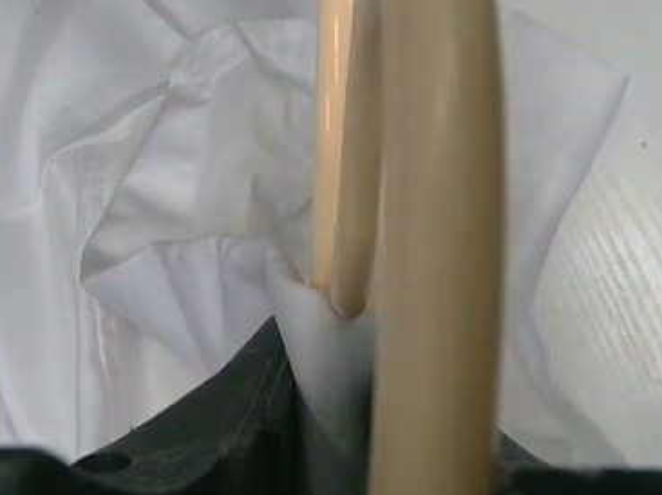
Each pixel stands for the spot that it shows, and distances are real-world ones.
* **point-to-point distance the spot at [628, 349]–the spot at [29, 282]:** 28.9 centimetres
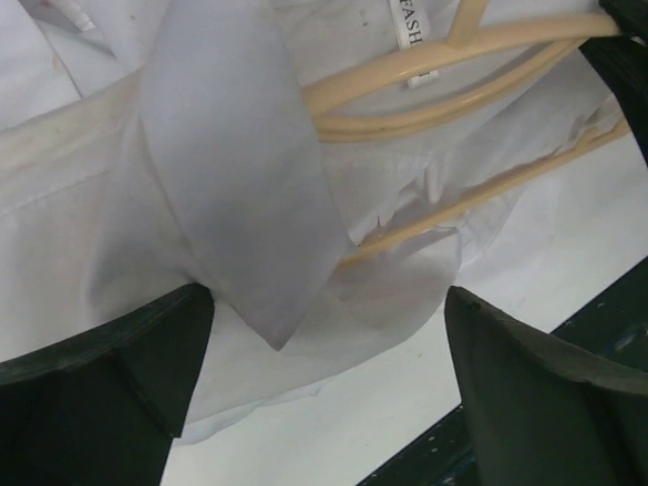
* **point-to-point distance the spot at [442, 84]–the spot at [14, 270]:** 16.1 centimetres
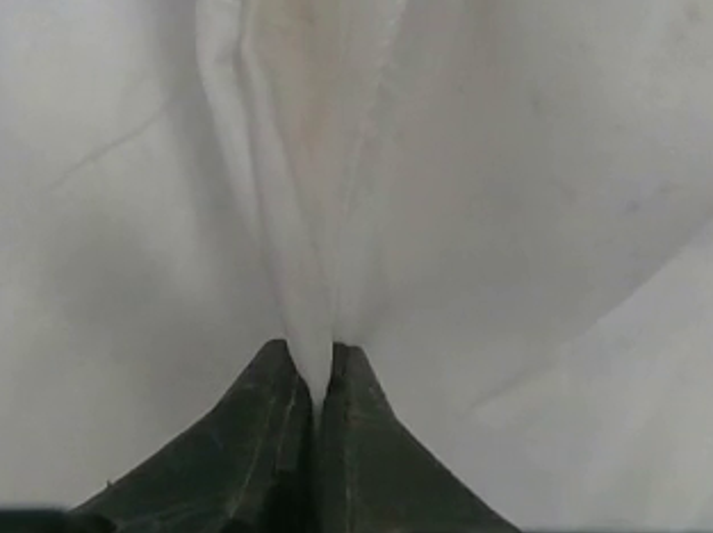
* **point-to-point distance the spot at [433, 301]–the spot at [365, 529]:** 10.5 centimetres
